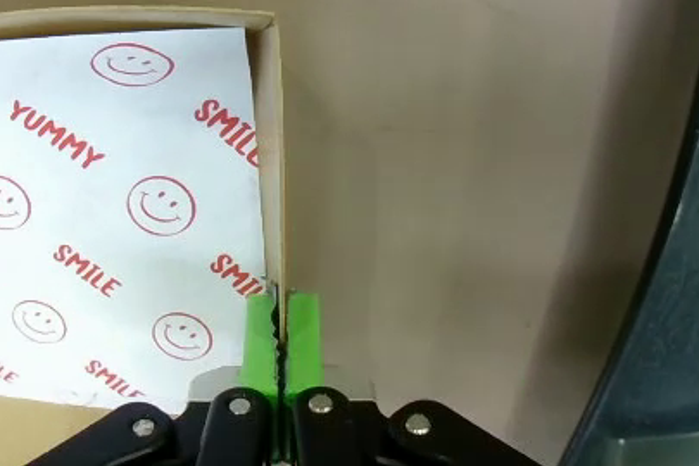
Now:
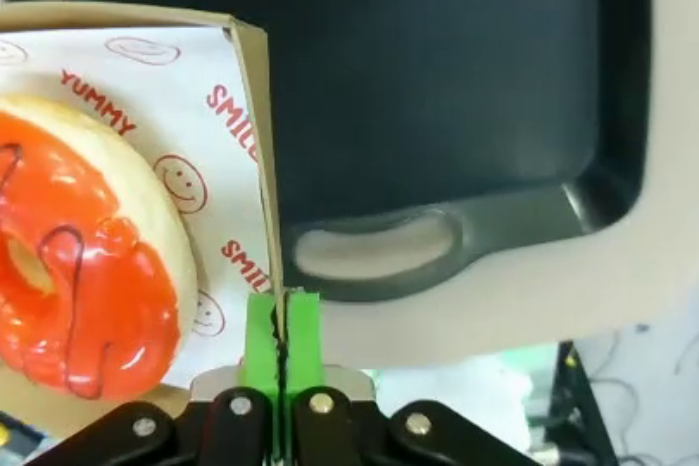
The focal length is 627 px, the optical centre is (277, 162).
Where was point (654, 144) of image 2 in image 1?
out of view
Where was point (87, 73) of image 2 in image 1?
moved
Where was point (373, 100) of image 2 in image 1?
out of view
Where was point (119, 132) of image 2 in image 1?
moved
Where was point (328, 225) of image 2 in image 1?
out of view
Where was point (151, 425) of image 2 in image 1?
on the gripper
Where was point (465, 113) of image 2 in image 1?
out of view
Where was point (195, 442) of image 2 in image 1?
on the gripper
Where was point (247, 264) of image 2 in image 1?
moved
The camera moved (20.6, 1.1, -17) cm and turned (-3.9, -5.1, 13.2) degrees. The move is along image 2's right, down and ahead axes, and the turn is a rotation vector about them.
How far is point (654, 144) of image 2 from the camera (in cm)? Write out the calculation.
Same point in image 1: out of view, so can't triangulate
Estimated depth ~ 30.0 cm
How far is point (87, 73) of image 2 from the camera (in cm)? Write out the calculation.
Same point in image 1: it moved, so can't triangulate
Estimated depth ~ 12.8 cm
